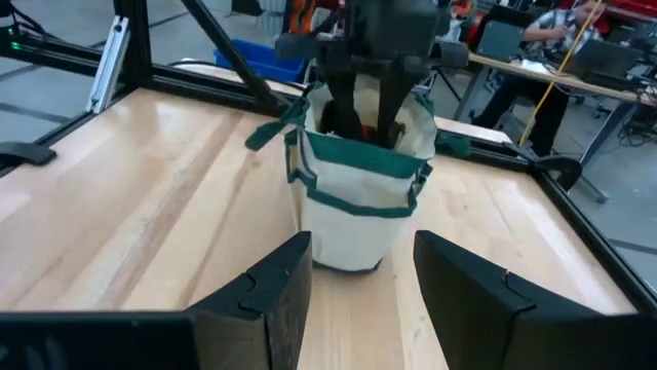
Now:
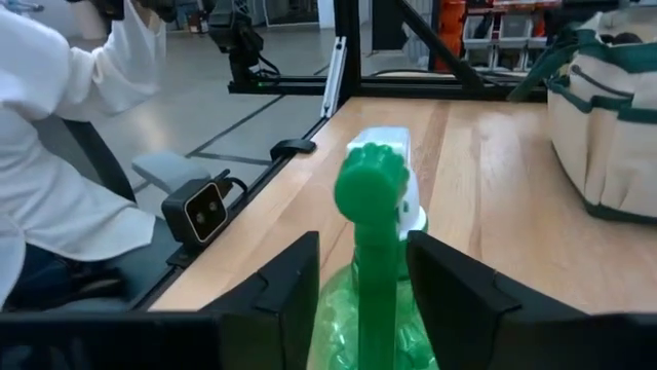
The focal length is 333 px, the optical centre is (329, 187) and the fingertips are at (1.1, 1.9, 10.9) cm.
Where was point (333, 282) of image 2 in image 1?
out of view
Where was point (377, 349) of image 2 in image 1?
out of view
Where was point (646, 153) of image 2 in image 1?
[326, 226]
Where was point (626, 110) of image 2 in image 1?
[312, 189]
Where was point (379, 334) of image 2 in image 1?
out of view
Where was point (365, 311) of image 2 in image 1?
out of view
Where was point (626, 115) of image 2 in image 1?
[311, 193]
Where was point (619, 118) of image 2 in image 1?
[307, 195]
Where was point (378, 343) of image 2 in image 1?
out of view
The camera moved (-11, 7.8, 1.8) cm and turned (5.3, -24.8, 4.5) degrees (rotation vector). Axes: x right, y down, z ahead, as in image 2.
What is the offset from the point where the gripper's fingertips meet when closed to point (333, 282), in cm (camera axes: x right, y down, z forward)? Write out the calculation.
In image 1: out of view, so can't triangulate
Depth by eye: about 18.0 cm
Right of the camera = (x - centre x) * depth / focal length = (333 - 329) * 18.0 / 333 = 0.2 cm
Down from the camera = (y - centre y) * depth / focal length = (282 - 187) * 18.0 / 333 = 5.1 cm
From the fingertips = (right, down, depth) - fingertips = (0.2, 5.1, 18.0) - (1.1, 1.9, 10.9) = (-0.9, 3.2, 7.1) cm
Would closing now pinch that exact spot? no
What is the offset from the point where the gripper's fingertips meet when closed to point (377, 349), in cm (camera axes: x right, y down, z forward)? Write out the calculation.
In image 1: out of view, so can't triangulate
Depth by eye: about 9.4 cm
Right of the camera = (x - centre x) * depth / focal length = (377 - 329) * 9.4 / 333 = 1.4 cm
Down from the camera = (y - centre y) * depth / focal length = (349 - 187) * 9.4 / 333 = 4.6 cm
From the fingertips = (right, down, depth) - fingertips = (1.4, 4.6, 9.4) - (1.1, 1.9, 10.9) = (0.3, 2.7, -1.5) cm
Would closing now pinch that exact spot? no
